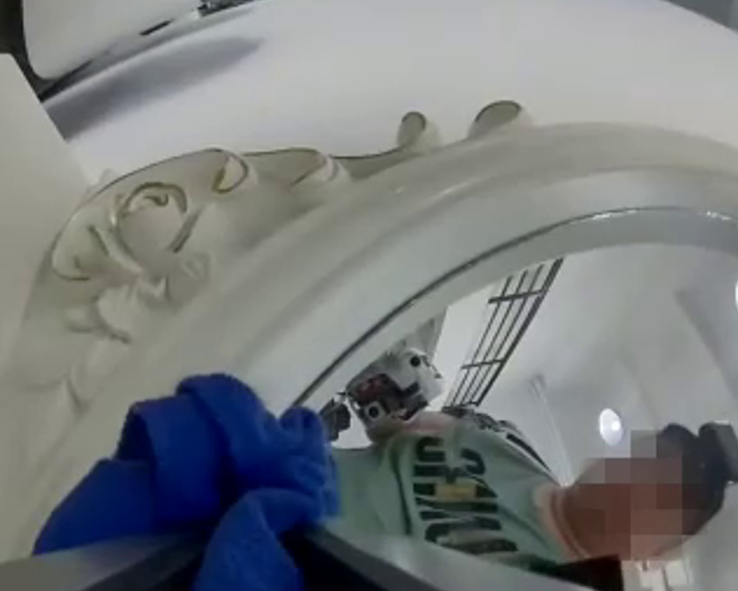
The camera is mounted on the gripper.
| blue cloth (x, y) | (x=209, y=505) |
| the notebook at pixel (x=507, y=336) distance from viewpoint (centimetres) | Not in the image. |
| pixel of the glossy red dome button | Not found. |
